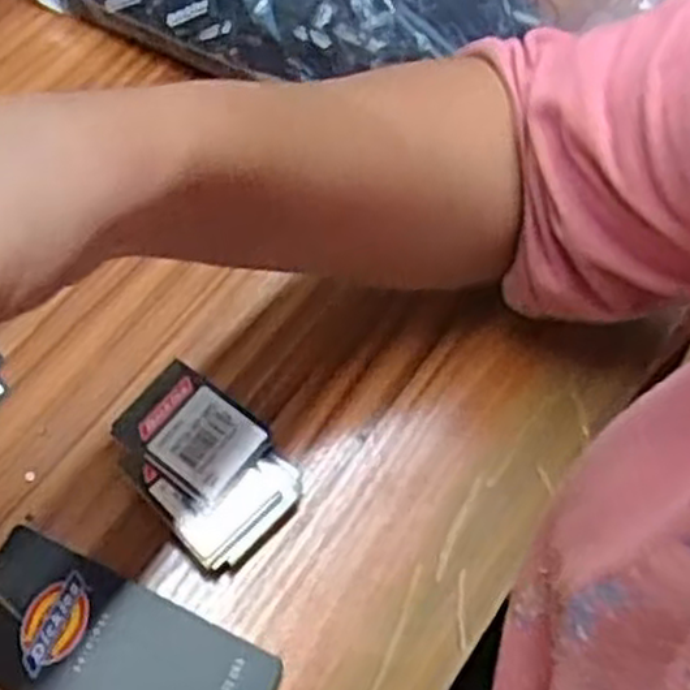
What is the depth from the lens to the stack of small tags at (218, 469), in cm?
38.6
